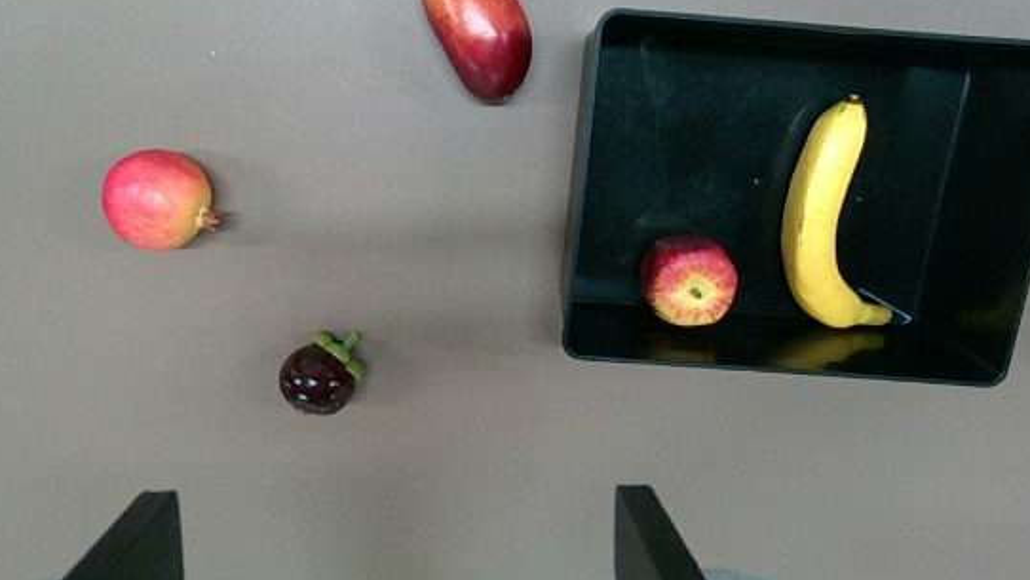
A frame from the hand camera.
(1) To reach the black box @ column 673, row 124, which way would the dark mangosteen need to slide across the image, right or left?
Solution: Right
(2) Horizontal position check: is the oblong mango right or left of the black box @ column 673, row 124 in the image?
Solution: Left
(3) I'm trying to figure out the layout here. Is the yellow banana on the left or the right of the dark mangosteen in the photo?
Solution: Right
(4) In this photo, with respect to the small red-yellow apple, does the dark mangosteen appear left or right?
Solution: Left
(5) Keeping the oblong mango where it is, which way must the round red fruit @ column 158, row 196 be moved to reach it, right or left?
Solution: Right
(6) Please say whether the round red fruit @ column 158, row 196 is too wide for gripper fingers that open to 0.05 metres. True or false?
Solution: True
(7) Would the robot find the small red-yellow apple too wide for its fingers, which open to 0.042 metres? True or false?
Solution: True
(8) Ignoring horizontal offset, is the dark mangosteen down or up from the small red-yellow apple in the frame?
Solution: Down
